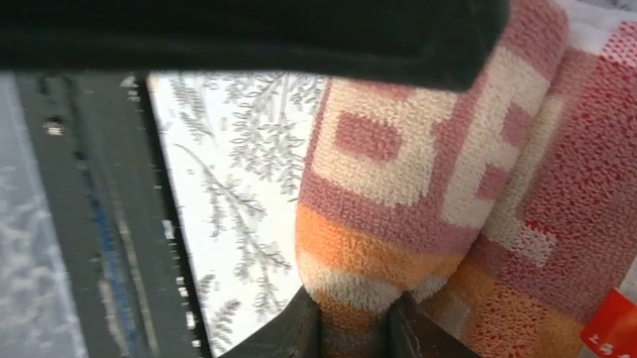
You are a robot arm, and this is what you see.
The lateral shift required before the jaws line up with the towel at (513, 198) is 4.2 centimeters right.
The sideways correction needed to align the end effector with the red tag at (629, 337) is 6.3 centimeters right.
